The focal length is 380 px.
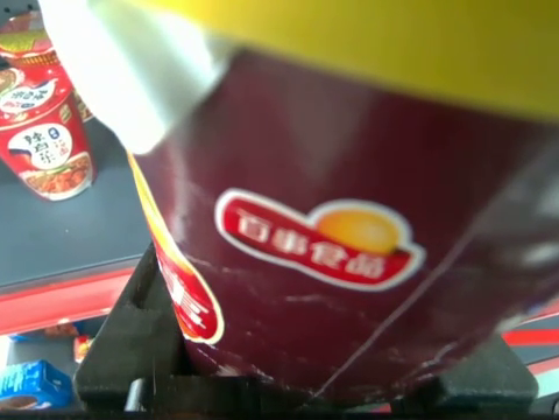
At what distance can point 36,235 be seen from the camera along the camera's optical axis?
1.116 ft

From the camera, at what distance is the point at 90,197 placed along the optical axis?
37.0 cm

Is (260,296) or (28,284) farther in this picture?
(28,284)

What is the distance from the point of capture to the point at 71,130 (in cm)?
32.2

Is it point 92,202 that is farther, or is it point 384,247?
point 92,202

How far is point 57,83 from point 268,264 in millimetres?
343

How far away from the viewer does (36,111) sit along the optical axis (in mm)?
292

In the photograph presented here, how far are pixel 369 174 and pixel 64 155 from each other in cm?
35.7

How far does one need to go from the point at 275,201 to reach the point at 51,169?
35.6 centimetres

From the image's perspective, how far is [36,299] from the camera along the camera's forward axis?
1.009 feet

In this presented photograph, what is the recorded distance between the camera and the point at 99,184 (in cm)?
38.2

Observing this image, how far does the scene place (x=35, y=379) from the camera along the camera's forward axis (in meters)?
0.539

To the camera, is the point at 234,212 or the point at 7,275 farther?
the point at 7,275

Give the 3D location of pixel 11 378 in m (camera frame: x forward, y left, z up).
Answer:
(0.535, 0.400, -0.251)

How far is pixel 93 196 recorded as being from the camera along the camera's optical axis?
14.61 inches

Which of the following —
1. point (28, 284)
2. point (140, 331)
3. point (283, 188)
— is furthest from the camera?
point (28, 284)

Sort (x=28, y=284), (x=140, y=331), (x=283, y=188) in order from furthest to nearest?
(x=28, y=284) > (x=140, y=331) > (x=283, y=188)

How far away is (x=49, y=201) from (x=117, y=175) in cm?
7.0

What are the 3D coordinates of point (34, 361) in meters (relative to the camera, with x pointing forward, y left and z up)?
(0.558, 0.378, -0.233)

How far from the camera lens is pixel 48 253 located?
0.328m

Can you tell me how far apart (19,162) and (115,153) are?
11.1 centimetres

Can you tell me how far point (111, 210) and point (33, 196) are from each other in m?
0.087

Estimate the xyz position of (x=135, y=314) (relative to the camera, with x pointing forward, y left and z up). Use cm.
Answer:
(7.4, 2.9, -2.1)
